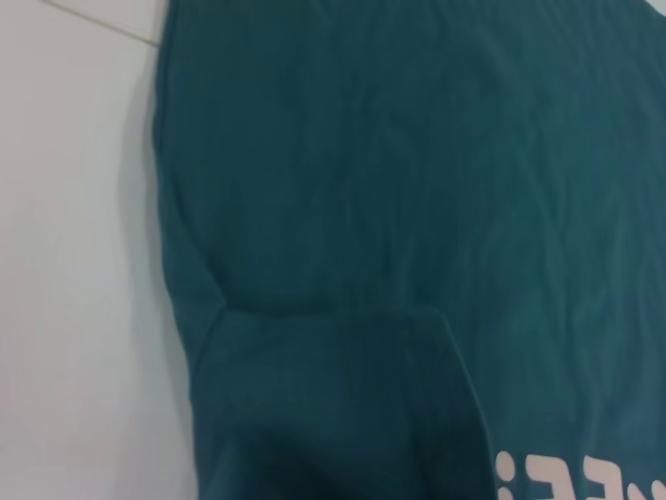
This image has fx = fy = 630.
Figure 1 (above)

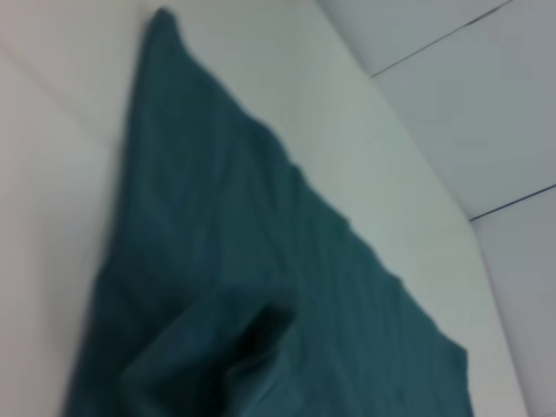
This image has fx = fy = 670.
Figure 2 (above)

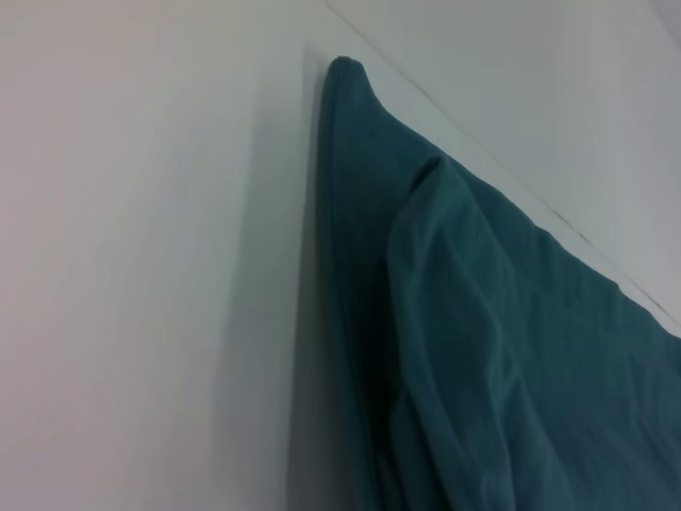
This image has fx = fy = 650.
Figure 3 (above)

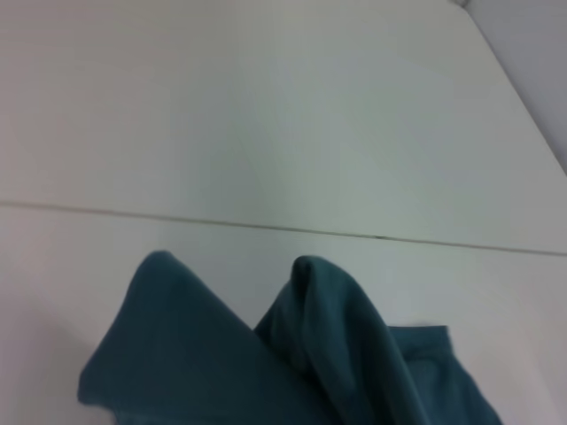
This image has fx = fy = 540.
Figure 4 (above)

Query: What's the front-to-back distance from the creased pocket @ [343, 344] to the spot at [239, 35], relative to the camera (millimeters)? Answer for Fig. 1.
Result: 46 millimetres
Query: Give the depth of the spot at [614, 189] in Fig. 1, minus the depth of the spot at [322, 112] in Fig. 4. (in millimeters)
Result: -184 millimetres
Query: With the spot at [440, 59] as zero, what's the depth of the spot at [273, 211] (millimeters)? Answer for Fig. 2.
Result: -477 millimetres
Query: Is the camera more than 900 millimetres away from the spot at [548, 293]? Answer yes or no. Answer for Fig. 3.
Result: no
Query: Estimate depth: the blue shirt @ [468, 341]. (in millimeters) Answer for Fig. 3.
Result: 253 millimetres
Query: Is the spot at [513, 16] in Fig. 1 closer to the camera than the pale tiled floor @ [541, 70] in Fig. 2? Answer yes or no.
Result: yes
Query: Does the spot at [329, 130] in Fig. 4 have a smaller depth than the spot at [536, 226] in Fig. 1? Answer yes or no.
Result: no
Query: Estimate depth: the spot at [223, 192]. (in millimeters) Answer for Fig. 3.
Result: 227 millimetres
